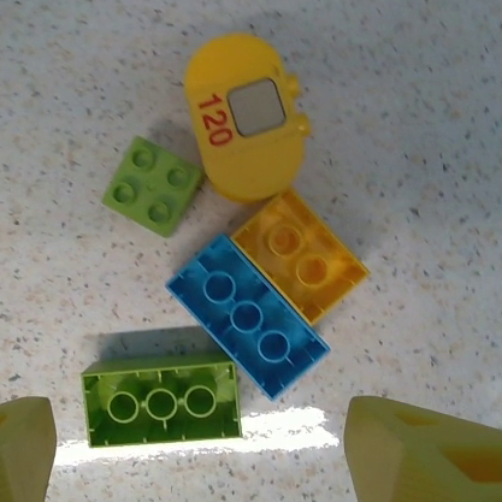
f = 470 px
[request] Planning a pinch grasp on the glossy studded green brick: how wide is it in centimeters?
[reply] 4 centimeters
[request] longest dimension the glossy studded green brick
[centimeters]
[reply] 6 centimeters
